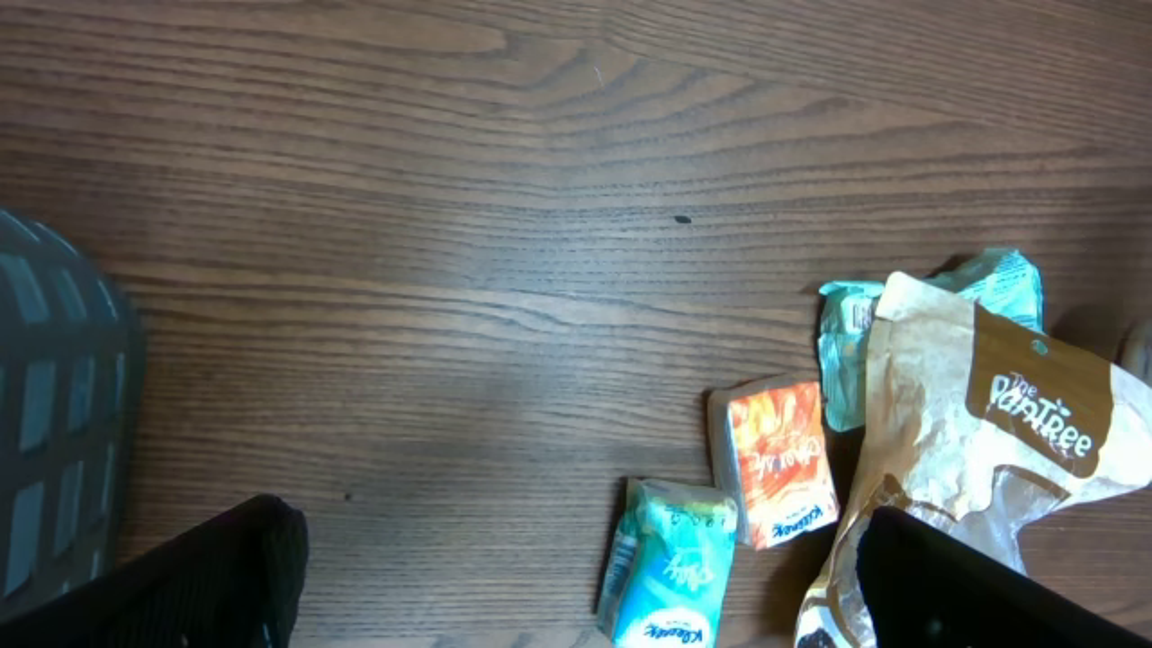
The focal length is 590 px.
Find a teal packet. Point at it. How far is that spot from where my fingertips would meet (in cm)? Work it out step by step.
Where the fingertips would meet: pixel (573, 532), depth ≈ 9.5 cm
Teal packet: pixel (674, 542), depth ≈ 25.8 cm
Ahead = object depth − fingertip depth = 25.8 − 9.5 = 16.3 cm
Right of the fingertips ≈ 4.3 cm
Down from the fingertips ≈ 6.2 cm
Straight-line distance = √(ahead² + right² + down²) = √(16.3² + 4.3² + 6.2²) = 18.0 cm
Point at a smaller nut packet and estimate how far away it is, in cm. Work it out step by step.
Pixel: (765, 431)
Opposite edges: (713, 471), (825, 454)
Span in pixels = √((825 − 713)² + (471 − 454)²) = 113 px
Physical span ≈ 5.5 cm
Depth = focal length × physical span ÷ span in pixels = 590 × 5.5 ÷ 113 = 28.7 cm
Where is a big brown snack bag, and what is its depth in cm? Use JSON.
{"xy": [1010, 432], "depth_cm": 25.7}
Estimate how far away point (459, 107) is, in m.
0.268
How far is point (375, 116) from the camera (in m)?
0.259
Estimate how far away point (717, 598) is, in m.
0.268
